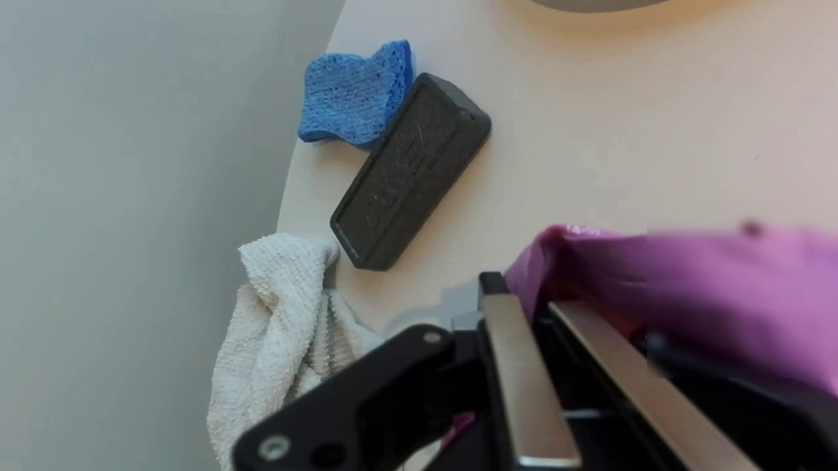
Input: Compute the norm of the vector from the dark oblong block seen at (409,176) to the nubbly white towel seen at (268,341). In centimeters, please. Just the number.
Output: 14.6
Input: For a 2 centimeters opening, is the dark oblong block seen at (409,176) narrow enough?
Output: Nope.
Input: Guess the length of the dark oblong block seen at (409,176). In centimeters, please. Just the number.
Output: 12.9
